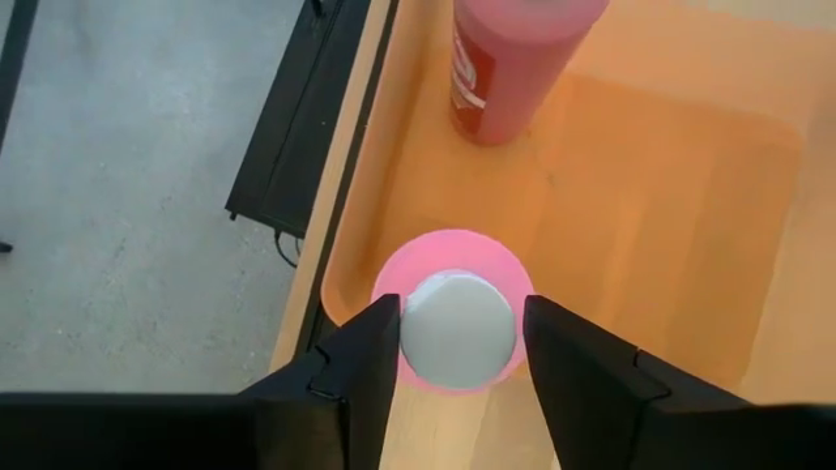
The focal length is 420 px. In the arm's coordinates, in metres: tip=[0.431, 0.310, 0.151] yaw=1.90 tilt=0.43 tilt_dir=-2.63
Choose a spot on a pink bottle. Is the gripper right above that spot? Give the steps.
Pink bottle: at (455, 325)
Going straight down, the gripper lands at: (461, 313)
Error right in the picture ≈ -0.002 m
Error up in the picture ≈ -0.002 m
Picture right, in the arm's axes = (cos(yaw), sin(yaw)) = (cos(1.90), sin(1.90)) = (-0.323, 0.946)
Picture up, in the arm's axes = (-sin(yaw), cos(yaw)) = (-0.946, -0.323)
Move = error right × picture right + error up × picture up = -0.002 × (-0.323, 0.946) + (-0.002) × (-0.946, -0.323) = (0.003, -0.001) m
Goal = tip + move = (0.431, 0.310) + (0.003, -0.001) = (0.434, 0.309) m
Distance to move = √(0.003² + (-0.001)²) = 0.003 m
Lined up (within 0.02 m)? 0.003 < 0.02, so yes
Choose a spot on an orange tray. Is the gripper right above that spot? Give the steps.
Orange tray: at (679, 170)
Going straight down, the gripper lands at: (461, 313)
Error right in the picture ≈ 0.132 m
Error up in the picture ≈ 0.071 m
Picture right, in the arm's axes = (cos(yaw), sin(yaw)) = (cos(1.90), sin(1.90)) = (-0.323, 0.946)
Picture up, in the arm's axes = (-sin(yaw), cos(yaw)) = (-0.946, -0.323)
Move = error right × picture right + error up × picture up = 0.132 × (-0.323, 0.946) + 0.071 × (-0.946, -0.323) = (-0.110, 0.102) m
Goal = tip + move = (0.431, 0.310) + (-0.110, 0.102) = (0.321, 0.412) m
Distance to move = √((-0.110)² + 0.102²) = 0.150 m
Lined up (within 0.02 m)? 0.150 ≥ 0.02, so no
